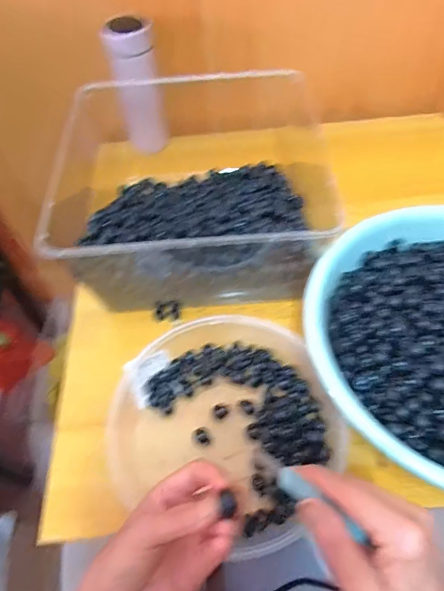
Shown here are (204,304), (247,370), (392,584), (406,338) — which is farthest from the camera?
(204,304)

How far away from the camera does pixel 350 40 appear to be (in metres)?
0.664

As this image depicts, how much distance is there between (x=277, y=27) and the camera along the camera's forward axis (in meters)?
0.642

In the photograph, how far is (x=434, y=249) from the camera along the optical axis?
469mm

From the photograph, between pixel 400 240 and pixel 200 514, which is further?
pixel 400 240

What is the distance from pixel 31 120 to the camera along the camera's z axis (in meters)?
0.938

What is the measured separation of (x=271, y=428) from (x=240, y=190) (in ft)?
1.111

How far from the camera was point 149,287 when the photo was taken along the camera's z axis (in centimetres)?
47.8

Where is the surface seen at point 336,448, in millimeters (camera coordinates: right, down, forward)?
(110, 148, 401)

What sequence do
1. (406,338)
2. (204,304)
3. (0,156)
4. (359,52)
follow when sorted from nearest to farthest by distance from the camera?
(406,338)
(204,304)
(359,52)
(0,156)

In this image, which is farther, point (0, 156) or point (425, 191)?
point (0, 156)

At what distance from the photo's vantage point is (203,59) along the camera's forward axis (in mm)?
649

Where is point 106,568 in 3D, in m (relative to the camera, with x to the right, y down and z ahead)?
(-0.071, 0.169, 0.256)

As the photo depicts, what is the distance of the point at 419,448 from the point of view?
0.360m

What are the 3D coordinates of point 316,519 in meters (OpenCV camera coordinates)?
(0.056, 0.133, 0.247)

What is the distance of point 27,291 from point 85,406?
0.647m

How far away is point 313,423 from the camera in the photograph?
0.427 metres

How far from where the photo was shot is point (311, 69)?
27.14 inches

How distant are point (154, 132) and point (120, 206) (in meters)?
0.173

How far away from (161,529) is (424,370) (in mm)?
267

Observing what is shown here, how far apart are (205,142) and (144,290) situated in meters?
0.352

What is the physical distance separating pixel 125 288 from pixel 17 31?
2.542 feet

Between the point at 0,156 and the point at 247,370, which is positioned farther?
the point at 0,156
